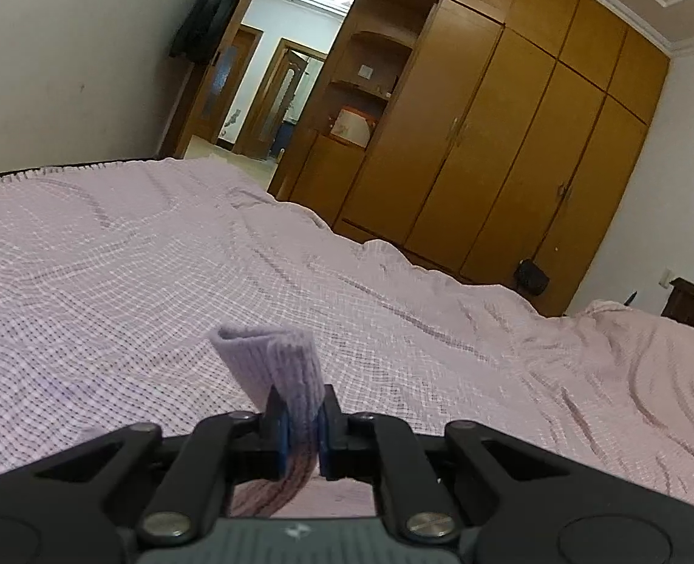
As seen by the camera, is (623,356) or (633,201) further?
(633,201)

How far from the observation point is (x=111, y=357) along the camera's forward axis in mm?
349

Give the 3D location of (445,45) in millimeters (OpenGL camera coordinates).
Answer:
(651, 1478, -2529)

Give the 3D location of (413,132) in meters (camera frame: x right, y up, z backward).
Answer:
(0.418, 0.918, -2.670)

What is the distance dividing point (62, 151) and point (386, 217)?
6.394 feet

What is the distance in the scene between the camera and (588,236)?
112.58 inches

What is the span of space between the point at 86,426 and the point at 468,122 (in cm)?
278.9

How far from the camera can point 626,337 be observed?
1.34 meters

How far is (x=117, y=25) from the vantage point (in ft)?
6.28

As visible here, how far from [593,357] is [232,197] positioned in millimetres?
1138

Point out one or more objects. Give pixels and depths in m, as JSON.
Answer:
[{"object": "pink checked sheet", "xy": [48, 288], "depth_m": 0.388}, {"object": "open doorway", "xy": [286, 70], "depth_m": 6.471}]

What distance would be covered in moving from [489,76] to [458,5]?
0.51m

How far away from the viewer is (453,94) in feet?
8.55

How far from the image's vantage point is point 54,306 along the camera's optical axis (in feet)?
1.21

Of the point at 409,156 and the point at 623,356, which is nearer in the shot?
the point at 623,356

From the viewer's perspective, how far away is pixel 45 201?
56.9 cm

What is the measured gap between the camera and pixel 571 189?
2778 millimetres

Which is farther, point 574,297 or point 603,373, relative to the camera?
point 574,297
